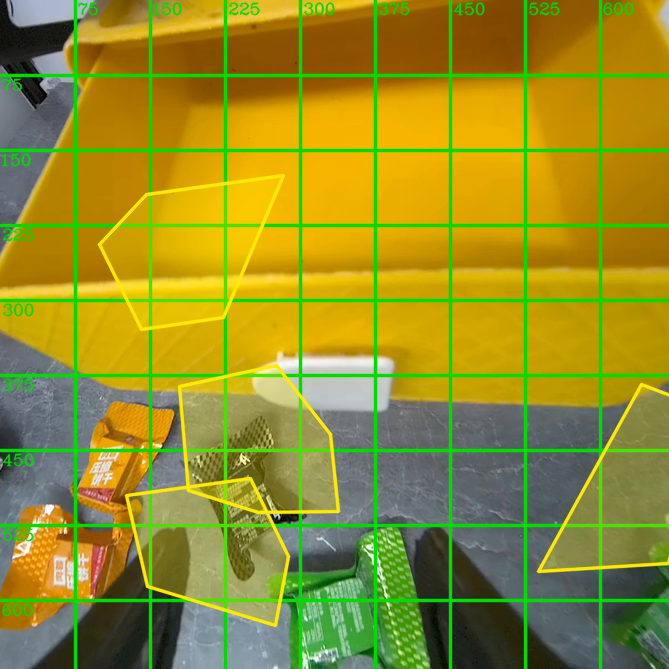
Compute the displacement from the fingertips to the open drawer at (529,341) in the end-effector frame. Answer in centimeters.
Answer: right 5.3 cm; up 4.8 cm; forward 1.5 cm
